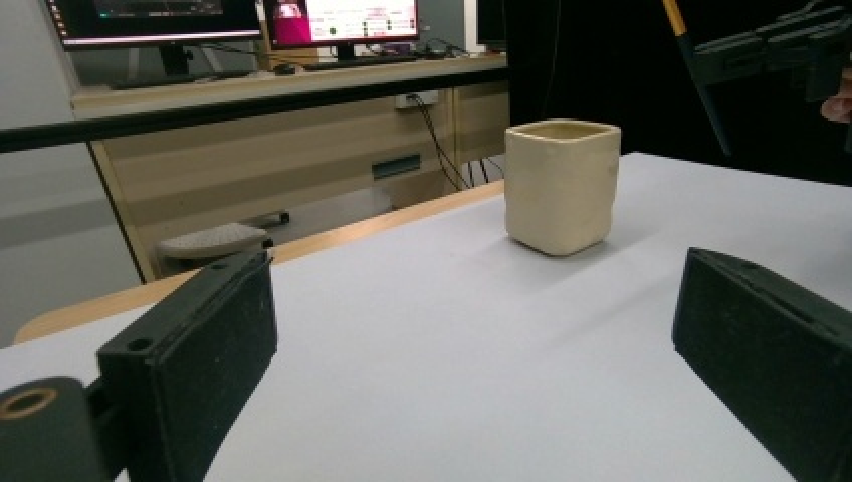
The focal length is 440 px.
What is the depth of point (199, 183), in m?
1.295
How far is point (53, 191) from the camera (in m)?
1.084
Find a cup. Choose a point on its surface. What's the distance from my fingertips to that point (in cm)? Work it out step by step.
Where the fingertips would meet: at (463, 269), depth: about 11.4 cm
Cup: at (563, 151), depth: about 34.7 cm
Ahead = object depth - fingertip depth = 34.7 - 11.4 = 23.3 cm
Right of the fingertips: about 9.9 cm
Down from the fingertips: about -7.9 cm
Total distance = sqrt(ahead^2 + right^2 + down^2) = sqrt(23.3^2 + 9.9^2 + (-7.9)^2) = 26.5 cm
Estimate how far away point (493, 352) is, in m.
0.284
